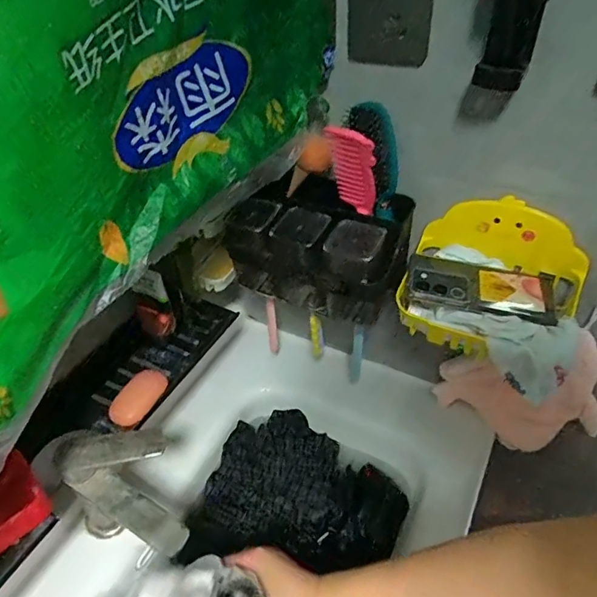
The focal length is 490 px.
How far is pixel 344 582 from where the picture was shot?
45.4 cm

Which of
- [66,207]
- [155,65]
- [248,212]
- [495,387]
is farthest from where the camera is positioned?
[495,387]

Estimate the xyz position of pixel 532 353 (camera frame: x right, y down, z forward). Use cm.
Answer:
(24.5, 5.8, 50.9)

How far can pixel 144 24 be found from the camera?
38.3cm

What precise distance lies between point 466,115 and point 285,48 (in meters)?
0.201

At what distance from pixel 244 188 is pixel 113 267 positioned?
0.157 metres

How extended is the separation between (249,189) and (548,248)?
1.142 ft

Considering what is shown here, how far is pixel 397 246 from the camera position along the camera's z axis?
0.573 m

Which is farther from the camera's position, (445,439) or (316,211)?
(445,439)

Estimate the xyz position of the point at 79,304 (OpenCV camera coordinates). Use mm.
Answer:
(-181, 5, 402)

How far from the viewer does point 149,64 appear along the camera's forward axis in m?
0.400

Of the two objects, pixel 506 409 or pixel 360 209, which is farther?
pixel 506 409

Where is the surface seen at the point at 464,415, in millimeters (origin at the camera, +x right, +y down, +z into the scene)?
(246, 173, 720)

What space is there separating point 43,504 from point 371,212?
491mm

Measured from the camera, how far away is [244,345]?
87.6 cm

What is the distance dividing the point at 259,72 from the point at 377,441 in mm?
548

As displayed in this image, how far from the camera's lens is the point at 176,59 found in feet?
1.386

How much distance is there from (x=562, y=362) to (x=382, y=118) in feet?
1.047

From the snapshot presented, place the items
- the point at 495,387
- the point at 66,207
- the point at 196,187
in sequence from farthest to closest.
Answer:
the point at 495,387 > the point at 196,187 > the point at 66,207

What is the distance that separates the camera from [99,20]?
33.5 cm

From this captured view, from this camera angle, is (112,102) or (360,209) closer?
(112,102)

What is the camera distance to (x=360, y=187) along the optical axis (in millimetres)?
563

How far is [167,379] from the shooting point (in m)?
0.631
